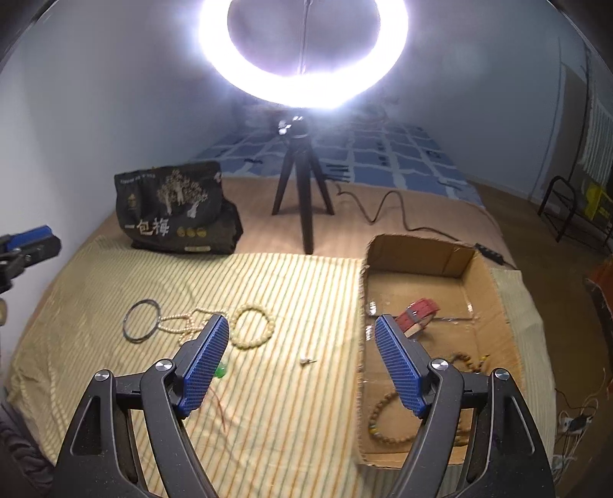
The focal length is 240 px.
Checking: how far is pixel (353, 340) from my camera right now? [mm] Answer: Estimated at 252 mm.
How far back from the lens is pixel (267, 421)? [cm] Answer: Its depth is about 18.9 cm.
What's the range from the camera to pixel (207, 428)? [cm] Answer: Depth: 17.8 cm.
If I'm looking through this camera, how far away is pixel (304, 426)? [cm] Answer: Its depth is about 18.5 cm.
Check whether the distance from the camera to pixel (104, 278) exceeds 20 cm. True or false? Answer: True.
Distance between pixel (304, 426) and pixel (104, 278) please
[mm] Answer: approx 408 mm
